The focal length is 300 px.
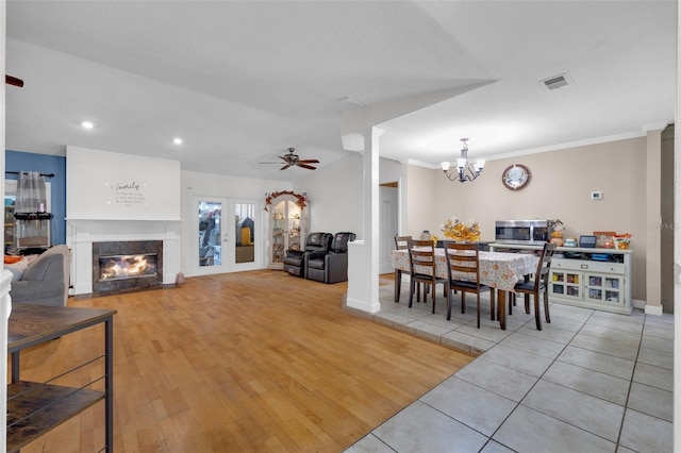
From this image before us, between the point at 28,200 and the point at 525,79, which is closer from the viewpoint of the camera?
the point at 525,79

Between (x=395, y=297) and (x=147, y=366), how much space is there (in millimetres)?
3125

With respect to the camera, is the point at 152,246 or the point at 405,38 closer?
the point at 405,38

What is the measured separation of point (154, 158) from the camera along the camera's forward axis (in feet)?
19.2

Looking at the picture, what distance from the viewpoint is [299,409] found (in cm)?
203

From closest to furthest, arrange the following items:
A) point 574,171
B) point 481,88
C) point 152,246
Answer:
point 481,88, point 574,171, point 152,246

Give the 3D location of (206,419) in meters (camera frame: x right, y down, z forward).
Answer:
(-0.85, 1.23, 1.94)

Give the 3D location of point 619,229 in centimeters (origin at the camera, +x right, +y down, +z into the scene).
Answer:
(401, 4, 436)

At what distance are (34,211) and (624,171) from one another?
9.09m

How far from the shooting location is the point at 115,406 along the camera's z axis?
2049 millimetres

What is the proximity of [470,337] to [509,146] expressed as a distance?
3.42 metres

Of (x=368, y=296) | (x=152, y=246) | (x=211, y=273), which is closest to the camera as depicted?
(x=368, y=296)

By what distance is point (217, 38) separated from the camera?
8.23ft

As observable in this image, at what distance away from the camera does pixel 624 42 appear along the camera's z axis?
7.43ft

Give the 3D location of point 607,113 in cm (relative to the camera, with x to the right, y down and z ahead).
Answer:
(313, -133, 356)

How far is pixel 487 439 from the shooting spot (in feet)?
5.61

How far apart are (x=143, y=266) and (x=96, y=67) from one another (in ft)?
12.4

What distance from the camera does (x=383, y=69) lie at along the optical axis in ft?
9.52

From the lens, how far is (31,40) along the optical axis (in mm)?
2834

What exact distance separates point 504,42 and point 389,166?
4252mm

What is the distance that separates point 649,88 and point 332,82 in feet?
10.2

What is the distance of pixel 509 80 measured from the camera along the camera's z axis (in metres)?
2.83

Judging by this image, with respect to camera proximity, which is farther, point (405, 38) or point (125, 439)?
point (405, 38)
